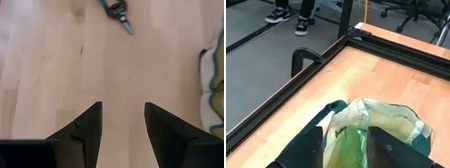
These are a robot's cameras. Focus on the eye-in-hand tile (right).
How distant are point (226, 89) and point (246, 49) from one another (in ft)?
1.876

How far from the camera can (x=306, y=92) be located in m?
0.621

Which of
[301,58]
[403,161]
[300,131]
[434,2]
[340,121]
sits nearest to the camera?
[403,161]

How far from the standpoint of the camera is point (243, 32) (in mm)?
2632

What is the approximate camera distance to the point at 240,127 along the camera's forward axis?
0.486 metres

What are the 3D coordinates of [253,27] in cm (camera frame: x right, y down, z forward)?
(-83.1, -55.2, 274.4)

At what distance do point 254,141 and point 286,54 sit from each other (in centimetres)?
197.6

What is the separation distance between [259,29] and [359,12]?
117.5 cm

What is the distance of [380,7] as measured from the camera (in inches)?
140.08

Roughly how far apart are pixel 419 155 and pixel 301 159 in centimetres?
3.4

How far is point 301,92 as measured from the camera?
2.029 feet

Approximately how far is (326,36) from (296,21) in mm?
422

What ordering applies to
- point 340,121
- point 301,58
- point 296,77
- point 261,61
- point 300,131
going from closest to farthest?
point 340,121, point 300,131, point 296,77, point 301,58, point 261,61

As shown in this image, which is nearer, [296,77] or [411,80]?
[296,77]

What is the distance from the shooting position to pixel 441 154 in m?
0.533

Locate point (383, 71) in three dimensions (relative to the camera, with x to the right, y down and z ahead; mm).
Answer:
(114, -31, 737)

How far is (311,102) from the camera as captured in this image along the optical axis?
596mm

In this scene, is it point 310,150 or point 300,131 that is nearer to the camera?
point 310,150

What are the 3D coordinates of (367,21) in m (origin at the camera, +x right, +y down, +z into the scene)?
(0.321, -0.687, 3.181)

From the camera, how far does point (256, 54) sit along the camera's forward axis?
235.0 centimetres

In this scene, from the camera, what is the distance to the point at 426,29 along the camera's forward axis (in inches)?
124.69

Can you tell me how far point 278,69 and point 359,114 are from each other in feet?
6.246
